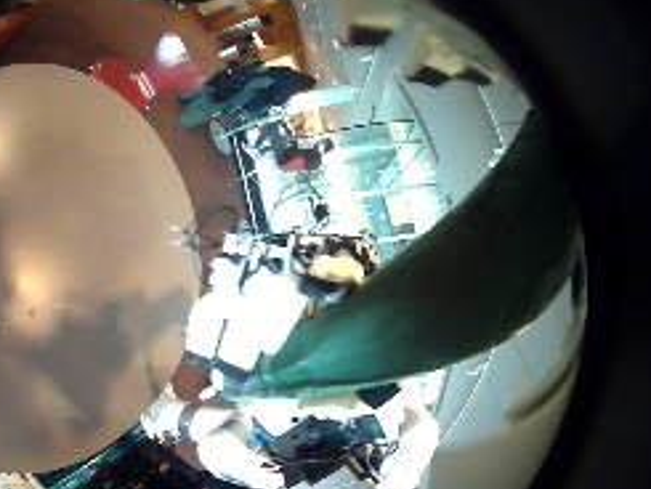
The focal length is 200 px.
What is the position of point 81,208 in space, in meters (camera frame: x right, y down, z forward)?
(-0.419, -0.106, 0.181)

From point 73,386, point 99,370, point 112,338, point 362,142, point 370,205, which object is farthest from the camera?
point 370,205

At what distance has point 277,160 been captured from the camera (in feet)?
8.31

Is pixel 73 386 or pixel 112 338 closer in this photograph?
pixel 73 386

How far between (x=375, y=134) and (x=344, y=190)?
1316 mm

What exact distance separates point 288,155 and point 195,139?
1.13m

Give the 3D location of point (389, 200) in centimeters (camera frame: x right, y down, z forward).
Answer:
(137.1, -92.6, 449.2)

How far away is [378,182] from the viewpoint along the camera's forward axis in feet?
15.50

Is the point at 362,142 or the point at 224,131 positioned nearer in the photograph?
the point at 224,131

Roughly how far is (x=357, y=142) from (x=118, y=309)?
15.151 ft

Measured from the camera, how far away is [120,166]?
0.29 meters

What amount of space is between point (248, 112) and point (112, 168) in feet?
7.96

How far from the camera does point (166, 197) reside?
0.43 metres

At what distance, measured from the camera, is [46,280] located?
9.1cm

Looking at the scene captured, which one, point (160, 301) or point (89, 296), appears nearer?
point (89, 296)

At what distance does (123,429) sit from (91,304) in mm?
274

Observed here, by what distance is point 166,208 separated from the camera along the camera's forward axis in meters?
0.42

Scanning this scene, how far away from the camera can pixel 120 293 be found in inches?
9.28

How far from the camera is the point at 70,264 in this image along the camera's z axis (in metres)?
0.14

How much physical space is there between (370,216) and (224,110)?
371.9 cm

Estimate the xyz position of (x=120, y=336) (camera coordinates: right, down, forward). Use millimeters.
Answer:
(-370, 165, 207)

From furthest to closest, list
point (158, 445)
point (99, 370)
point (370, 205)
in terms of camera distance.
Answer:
point (370, 205), point (158, 445), point (99, 370)

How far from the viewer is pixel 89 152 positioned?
206 mm
